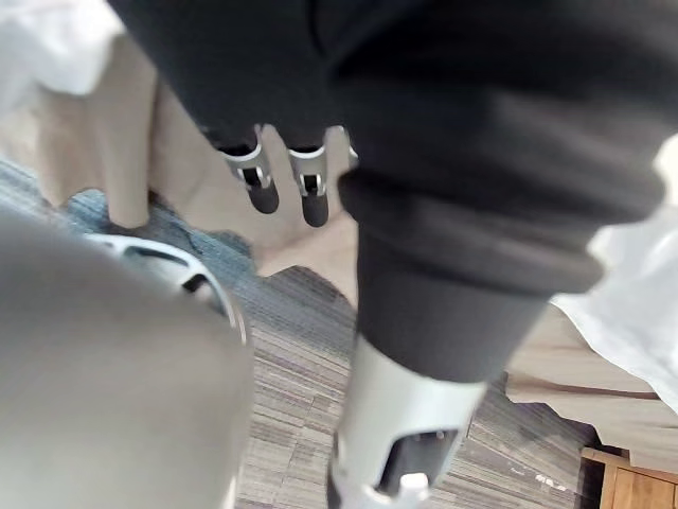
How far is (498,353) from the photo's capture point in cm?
6.1

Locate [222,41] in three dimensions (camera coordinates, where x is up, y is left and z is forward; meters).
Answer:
(0.046, 0.026, 0.066)

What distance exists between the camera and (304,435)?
2.007 ft

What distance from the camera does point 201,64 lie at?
7.4cm

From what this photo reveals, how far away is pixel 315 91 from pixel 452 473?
0.919 meters

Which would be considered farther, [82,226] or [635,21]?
[82,226]

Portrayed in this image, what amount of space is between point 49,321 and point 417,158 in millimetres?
149

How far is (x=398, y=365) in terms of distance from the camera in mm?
64

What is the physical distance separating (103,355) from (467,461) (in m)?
0.895

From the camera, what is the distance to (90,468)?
0.109m

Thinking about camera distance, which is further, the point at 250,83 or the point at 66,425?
the point at 66,425

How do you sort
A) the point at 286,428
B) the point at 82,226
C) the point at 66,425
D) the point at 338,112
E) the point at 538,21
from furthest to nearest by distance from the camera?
the point at 286,428 > the point at 82,226 > the point at 66,425 > the point at 338,112 > the point at 538,21

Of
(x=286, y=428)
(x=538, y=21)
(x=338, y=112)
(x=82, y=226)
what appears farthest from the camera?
(x=286, y=428)

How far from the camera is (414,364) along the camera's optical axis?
0.063 metres

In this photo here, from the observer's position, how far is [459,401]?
0.065 meters

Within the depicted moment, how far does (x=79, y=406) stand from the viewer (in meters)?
0.114

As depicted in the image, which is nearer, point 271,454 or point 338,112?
point 338,112

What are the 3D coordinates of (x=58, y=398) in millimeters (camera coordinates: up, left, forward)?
(-46, 100, 111)

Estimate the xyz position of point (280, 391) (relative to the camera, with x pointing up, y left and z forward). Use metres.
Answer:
(-0.232, 0.124, 0.586)

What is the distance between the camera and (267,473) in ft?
1.898

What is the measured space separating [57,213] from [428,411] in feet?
1.956

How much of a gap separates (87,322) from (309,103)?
12.5 cm

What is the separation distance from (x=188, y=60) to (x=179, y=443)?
0.141 meters
